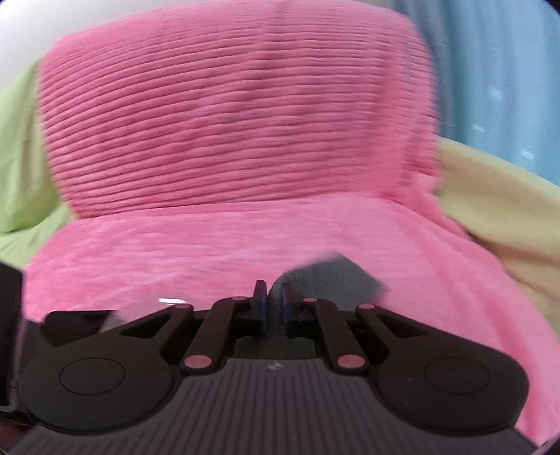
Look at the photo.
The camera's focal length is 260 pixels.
Prompt: Which has the larger distance to the camera, the yellow cover at 497,196 or the pink backrest at 238,116?
Response: pink backrest

Prompt: Estimate the true distance between the pink backrest at 238,116 and the yellow cover at 497,196. (Unit: inches) A rough figure will do. Just the number.
Response: 18

Prompt: which one closer to camera, point 99,224 or point 418,269?
Response: point 418,269

Prompt: What distance separates point 344,198 from the camera, in inches? A rough figure will do. Just the number.
Response: 19

Prompt: depth from camera for point 73,149
(Unit: inches) A rough figure will do. Just the number.
Response: 15

Prompt: how far away is point 189,292 from the camera in this shot
(Unit: inches) A rough figure will do. Just the number.
Response: 11

Prompt: What's the depth to point 239,270, in inches? A rough figure will do. Just the number.
Response: 13

Prompt: I want to know how far point 418,269 is from point 344,198. (Unit: inches) A rough figure will do. Just the number.
Response: 9

